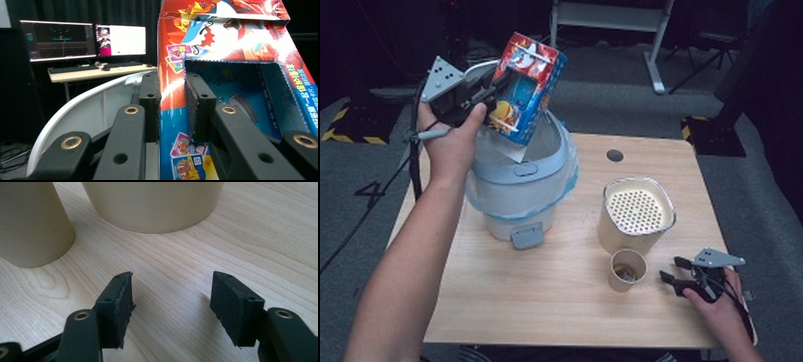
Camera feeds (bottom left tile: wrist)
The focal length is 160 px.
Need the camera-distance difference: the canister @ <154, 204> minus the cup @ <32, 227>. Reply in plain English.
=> Something like 2.1cm.
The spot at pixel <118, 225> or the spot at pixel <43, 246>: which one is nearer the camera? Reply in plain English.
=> The spot at pixel <43, 246>.
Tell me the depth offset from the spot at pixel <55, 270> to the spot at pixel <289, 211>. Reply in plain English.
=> The spot at pixel <289, 211> sits 3.7cm further back.
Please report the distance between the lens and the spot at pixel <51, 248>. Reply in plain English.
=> It's about 11.8cm away.
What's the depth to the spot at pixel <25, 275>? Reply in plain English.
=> Around 12.0cm.
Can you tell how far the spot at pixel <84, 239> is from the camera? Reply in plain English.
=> The depth is 13.8cm.
